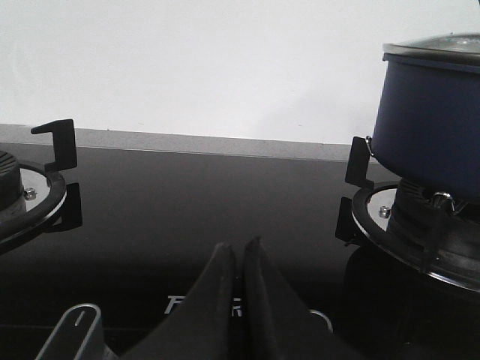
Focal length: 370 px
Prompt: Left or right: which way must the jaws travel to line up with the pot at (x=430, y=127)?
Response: right

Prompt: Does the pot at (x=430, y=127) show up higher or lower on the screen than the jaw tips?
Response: higher

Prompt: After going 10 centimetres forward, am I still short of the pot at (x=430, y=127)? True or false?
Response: true

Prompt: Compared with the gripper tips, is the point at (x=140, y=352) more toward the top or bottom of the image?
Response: bottom

